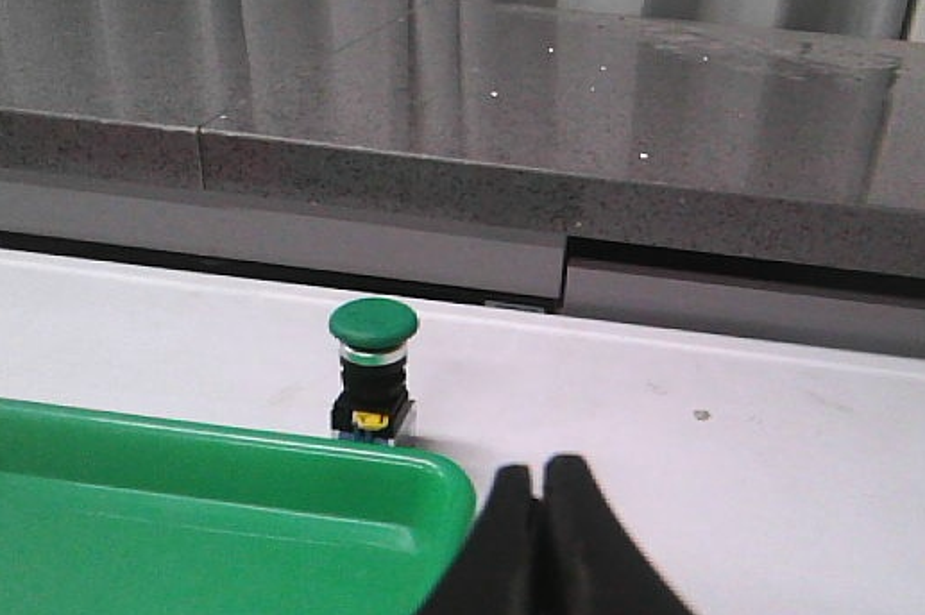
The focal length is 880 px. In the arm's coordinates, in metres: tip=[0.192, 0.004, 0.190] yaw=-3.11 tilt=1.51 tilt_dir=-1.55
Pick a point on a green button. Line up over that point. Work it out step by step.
Green button: pixel (365, 324)
Spot straight below the gripper: below the image
Gap right in the image ≈ -0.068 m
Gap up in the image ≈ 0.244 m
Image right, in the arm's axes = (cos(yaw), sin(yaw)) = (cos(-3.11), sin(-3.11)) = (-1.000, -0.032)
Image up, in the arm's axes = (-sin(yaw), cos(yaw)) = (0.032, -1.000)
Move = gap right × image right + gap up × image up = -0.068 × (-1.000, -0.032) + 0.244 × (0.032, -1.000) = (0.076, -0.242) m
Goal = tip + move = (0.192, 0.004) + (0.076, -0.242) = (0.268, -0.238) m
Length of the move = √(0.076² + (-0.242)²) = 0.254 m
Lined up already (within 0.02 m)? 0.254 ≥ 0.02, so no
